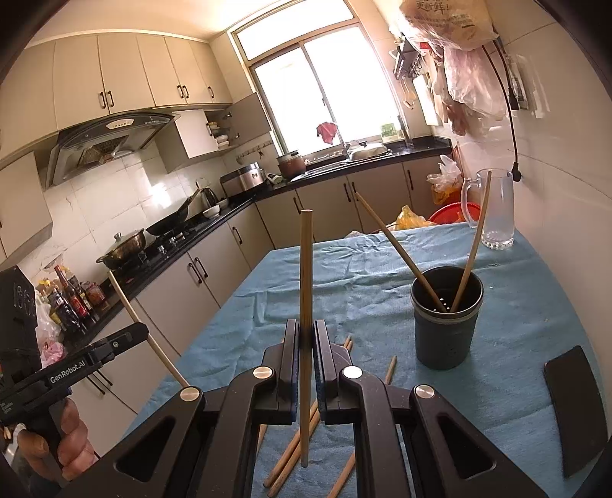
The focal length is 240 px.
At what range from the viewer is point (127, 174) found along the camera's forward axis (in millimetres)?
1246

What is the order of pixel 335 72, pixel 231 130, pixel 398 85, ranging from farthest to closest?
1. pixel 231 130
2. pixel 335 72
3. pixel 398 85

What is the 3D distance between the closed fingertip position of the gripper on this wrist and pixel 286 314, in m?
0.31

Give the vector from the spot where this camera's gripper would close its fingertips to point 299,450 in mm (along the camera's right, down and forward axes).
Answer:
(-4, 167, 70)

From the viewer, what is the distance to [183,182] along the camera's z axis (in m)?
1.73

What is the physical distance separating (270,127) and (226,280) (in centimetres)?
144.2

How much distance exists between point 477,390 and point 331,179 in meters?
1.44

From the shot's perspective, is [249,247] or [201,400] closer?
[201,400]

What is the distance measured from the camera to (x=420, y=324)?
22.1 centimetres

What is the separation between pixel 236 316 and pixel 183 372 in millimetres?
166

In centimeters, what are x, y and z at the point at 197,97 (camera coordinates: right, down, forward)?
(-84.0, -134.6, 139.1)

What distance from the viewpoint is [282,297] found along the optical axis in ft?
1.60

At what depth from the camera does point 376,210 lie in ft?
4.77

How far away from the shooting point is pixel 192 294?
112.8 cm

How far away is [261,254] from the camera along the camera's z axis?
5.690 ft

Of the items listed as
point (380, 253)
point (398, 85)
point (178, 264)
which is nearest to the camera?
point (380, 253)

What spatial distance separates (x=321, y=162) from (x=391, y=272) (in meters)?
1.71

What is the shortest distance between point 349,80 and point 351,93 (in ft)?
0.43

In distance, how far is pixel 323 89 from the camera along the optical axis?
1.61 meters

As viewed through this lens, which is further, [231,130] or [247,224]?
[231,130]

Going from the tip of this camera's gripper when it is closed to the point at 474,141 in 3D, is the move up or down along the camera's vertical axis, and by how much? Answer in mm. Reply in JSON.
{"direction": "up", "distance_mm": 557}

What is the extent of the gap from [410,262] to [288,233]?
157.9 cm

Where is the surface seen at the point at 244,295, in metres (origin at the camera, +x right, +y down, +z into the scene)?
(-0.137, 0.073, 0.545)

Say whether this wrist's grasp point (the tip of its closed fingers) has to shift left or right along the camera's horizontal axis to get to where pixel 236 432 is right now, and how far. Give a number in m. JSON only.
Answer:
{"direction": "left", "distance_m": 0.019}

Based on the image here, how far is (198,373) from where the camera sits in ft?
1.17

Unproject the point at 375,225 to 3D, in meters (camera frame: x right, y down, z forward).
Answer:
(0.497, -0.262, 1.511)
